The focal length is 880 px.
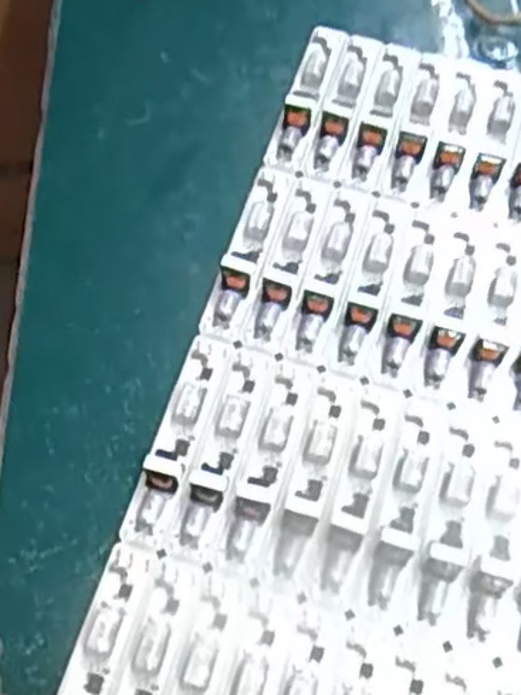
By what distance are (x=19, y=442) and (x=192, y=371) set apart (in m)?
0.062

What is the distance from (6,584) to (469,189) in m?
0.211

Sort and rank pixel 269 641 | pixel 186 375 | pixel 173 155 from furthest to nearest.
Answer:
pixel 173 155, pixel 186 375, pixel 269 641

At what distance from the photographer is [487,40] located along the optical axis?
0.363 metres

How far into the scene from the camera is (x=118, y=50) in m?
0.355

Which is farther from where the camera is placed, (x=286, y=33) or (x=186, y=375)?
(x=286, y=33)

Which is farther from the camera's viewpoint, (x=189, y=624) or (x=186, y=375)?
(x=186, y=375)

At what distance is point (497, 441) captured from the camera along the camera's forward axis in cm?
29.0

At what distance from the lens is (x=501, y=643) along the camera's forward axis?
0.855 ft

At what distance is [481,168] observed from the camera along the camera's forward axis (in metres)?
0.330

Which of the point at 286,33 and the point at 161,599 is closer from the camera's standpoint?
the point at 161,599

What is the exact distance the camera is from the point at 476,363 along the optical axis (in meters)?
0.297

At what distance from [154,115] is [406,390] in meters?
0.145

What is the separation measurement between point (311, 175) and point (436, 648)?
0.172 m

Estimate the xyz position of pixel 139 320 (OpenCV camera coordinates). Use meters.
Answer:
(-0.042, -0.009, 0.307)

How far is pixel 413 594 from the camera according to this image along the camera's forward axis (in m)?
0.267

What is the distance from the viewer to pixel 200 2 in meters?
0.369

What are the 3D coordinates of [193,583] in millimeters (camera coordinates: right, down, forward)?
(-20, 72, 270)

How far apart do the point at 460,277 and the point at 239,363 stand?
8.3 centimetres

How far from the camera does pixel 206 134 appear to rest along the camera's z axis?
13.54 inches

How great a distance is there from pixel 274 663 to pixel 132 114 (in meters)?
0.206

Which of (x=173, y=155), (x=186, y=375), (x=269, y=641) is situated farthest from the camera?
(x=173, y=155)

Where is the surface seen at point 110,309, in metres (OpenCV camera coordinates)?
(-0.053, -0.013, 0.310)
